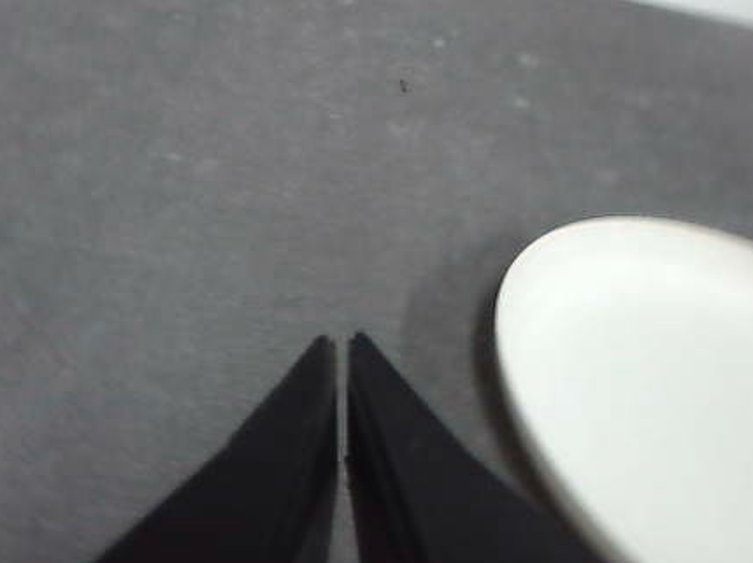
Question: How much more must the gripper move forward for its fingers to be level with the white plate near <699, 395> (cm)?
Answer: Looks like 15.1 centimeters.

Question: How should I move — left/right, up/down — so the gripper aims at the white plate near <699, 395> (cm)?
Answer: The move is 13.5 centimeters right and 11.8 centimeters down.

